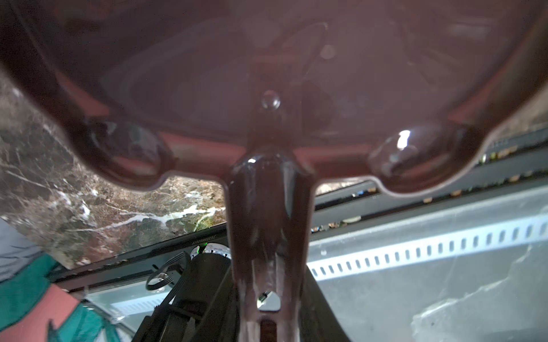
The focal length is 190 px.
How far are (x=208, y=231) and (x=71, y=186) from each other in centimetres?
16.3

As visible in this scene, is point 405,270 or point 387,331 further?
point 387,331

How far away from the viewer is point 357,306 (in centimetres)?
27.9

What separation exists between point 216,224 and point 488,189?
27.5 cm

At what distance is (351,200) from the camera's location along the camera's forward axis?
198 millimetres

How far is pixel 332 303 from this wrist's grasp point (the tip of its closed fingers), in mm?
252

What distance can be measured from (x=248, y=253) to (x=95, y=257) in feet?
1.12

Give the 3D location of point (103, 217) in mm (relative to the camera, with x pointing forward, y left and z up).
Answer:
(241, 207, -62)

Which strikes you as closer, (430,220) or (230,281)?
(230,281)

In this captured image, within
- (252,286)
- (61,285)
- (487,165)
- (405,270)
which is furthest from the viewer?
(61,285)

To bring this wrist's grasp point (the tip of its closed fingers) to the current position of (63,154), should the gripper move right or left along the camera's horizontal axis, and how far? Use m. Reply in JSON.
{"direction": "left", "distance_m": 0.214}

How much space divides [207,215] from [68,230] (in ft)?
0.67

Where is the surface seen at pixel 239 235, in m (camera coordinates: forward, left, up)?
(0.070, 0.011, -0.024)

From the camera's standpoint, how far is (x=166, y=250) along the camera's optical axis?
25.7 cm

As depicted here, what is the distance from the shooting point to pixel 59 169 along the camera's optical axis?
21.1 centimetres

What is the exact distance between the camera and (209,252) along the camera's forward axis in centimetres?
22.6

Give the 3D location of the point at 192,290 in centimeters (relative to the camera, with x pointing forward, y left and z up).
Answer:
(19.2, 7.6, -11.7)

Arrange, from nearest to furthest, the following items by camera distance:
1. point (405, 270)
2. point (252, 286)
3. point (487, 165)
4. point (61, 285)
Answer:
point (252, 286) → point (487, 165) → point (405, 270) → point (61, 285)

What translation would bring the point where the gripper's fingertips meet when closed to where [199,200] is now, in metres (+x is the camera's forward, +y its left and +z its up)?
(0.120, 0.076, 0.015)

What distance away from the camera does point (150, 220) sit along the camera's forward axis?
235 millimetres

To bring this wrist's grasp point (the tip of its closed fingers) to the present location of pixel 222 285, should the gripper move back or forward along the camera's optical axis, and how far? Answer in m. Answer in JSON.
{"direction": "back", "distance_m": 0.024}

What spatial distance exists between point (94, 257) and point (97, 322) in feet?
0.64

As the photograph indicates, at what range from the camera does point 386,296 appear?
0.862 feet

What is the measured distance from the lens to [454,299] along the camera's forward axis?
252 millimetres

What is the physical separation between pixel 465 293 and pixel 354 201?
0.20 meters

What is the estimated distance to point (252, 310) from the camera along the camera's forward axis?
67 millimetres

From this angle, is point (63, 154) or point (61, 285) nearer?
point (63, 154)
